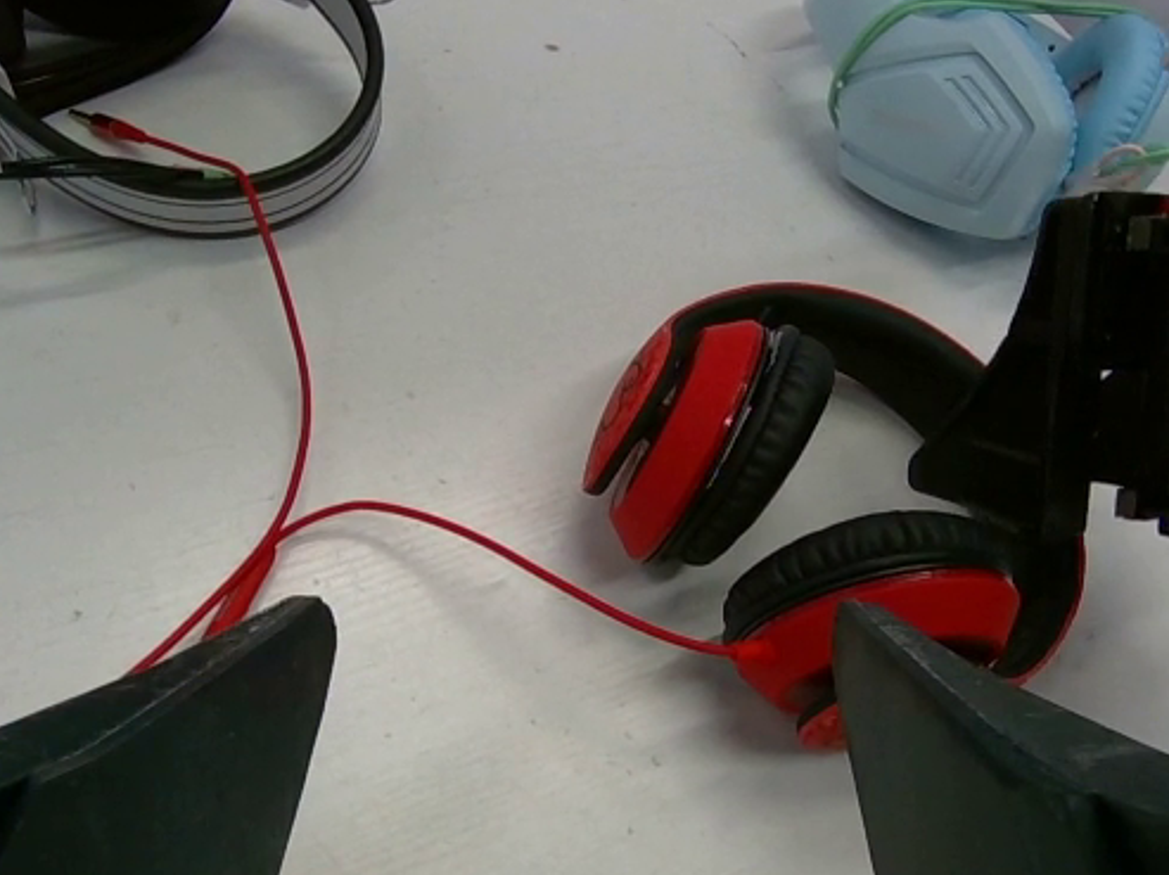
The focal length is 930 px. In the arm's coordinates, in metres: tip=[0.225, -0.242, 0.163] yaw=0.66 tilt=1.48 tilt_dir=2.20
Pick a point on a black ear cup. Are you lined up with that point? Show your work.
Black ear cup: pixel (795, 387)
Going straight down, the gripper lands at: (452, 851)
Error right in the picture ≈ 0.077 m
Error up in the picture ≈ 0.117 m
Picture right, in the arm's axes = (cos(yaw), sin(yaw)) = (cos(0.66), sin(0.66)) = (0.790, 0.613)
Picture up, in the arm's axes = (-sin(yaw), cos(yaw)) = (-0.613, 0.790)
Move = error right × picture right + error up × picture up = 0.077 × (0.790, 0.613) + 0.117 × (-0.613, 0.790) = (-0.011, 0.140) m
Goal = tip + move = (0.225, -0.242) + (-0.011, 0.140) = (0.214, -0.102) m
Distance to move = √((-0.011)² + 0.140²) = 0.140 m
Lined up (within 0.02 m)? 0.140 ≥ 0.02, so no
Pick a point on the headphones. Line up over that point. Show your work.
Headphones: pixel (973, 115)
Going straight down, the gripper lands at: (452, 851)
Error right in the picture ≈ 0.188 m
Error up in the picture ≈ 0.309 m
Picture right, in the arm's axes = (cos(yaw), sin(yaw)) = (cos(0.66), sin(0.66)) = (0.790, 0.613)
Picture up, in the arm's axes = (-sin(yaw), cos(yaw)) = (-0.613, 0.790)
Move = error right × picture right + error up × picture up = 0.188 × (0.790, 0.613) + 0.309 × (-0.613, 0.790) = (-0.041, 0.359) m
Goal = tip + move = (0.225, -0.242) + (-0.041, 0.359) = (0.184, 0.117) m
Distance to move = √((-0.041)² + 0.359²) = 0.361 m
Lined up already (within 0.02 m)? 0.361 ≥ 0.02, so no
